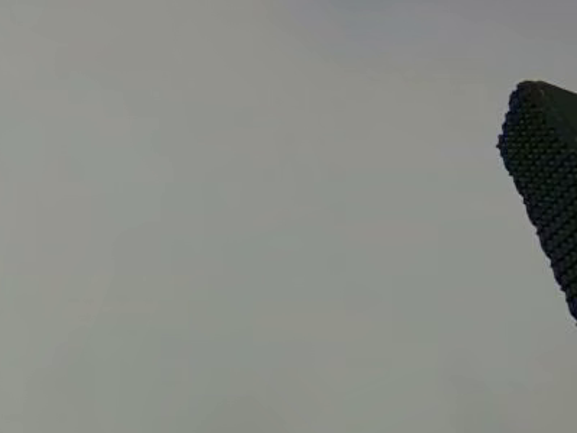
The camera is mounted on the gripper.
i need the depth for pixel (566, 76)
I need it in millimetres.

It's about 458 millimetres away.

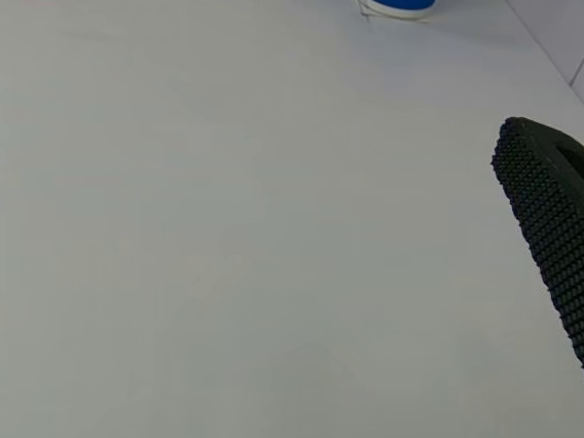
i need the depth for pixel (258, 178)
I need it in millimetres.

It's about 338 millimetres away.

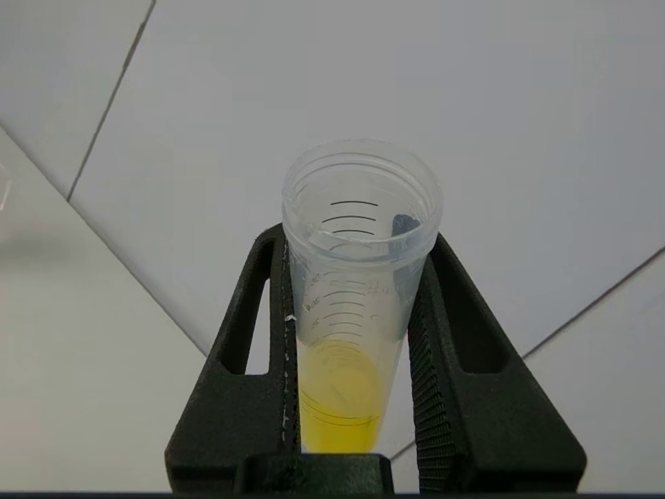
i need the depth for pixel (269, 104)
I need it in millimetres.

It's about 345 millimetres away.

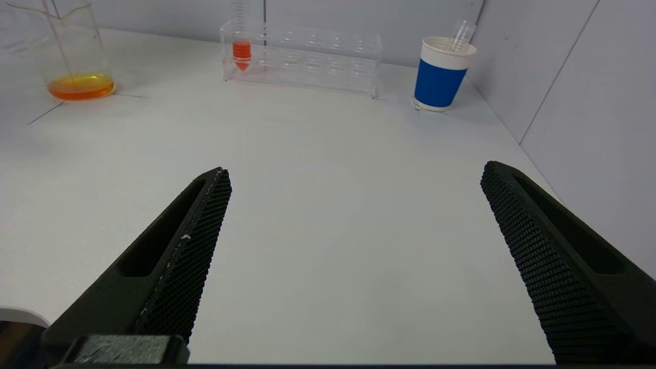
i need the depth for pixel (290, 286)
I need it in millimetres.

It's about 243 millimetres away.

